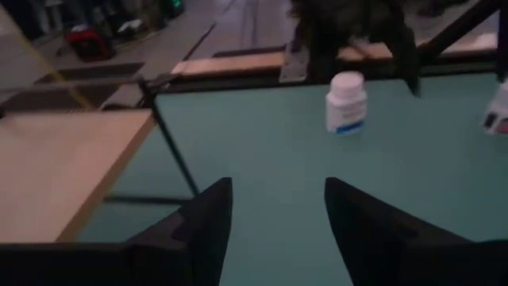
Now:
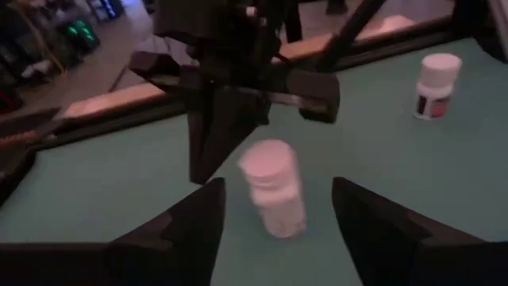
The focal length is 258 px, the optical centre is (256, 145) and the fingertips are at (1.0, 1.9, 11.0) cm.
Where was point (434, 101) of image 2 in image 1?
[503, 120]
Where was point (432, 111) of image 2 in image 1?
[499, 129]
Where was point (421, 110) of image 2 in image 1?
[488, 126]
